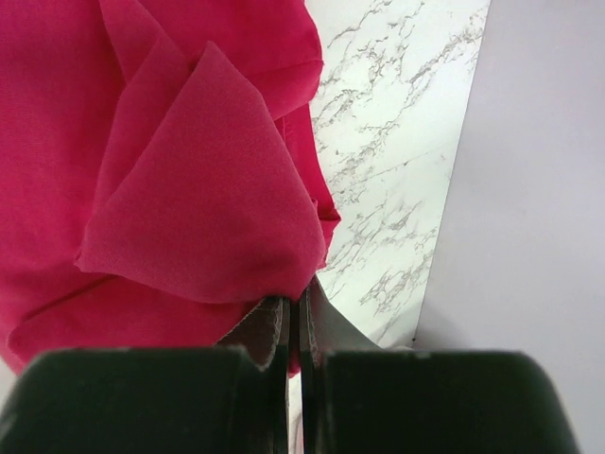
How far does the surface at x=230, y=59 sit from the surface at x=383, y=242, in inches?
about 10.2 inches
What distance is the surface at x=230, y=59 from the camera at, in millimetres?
about 174 millimetres
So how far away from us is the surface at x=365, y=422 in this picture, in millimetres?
about 30 millimetres
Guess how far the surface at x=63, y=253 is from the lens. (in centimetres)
about 16.7 centimetres
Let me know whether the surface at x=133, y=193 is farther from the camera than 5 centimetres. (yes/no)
yes
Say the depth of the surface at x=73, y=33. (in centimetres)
about 14.2 centimetres
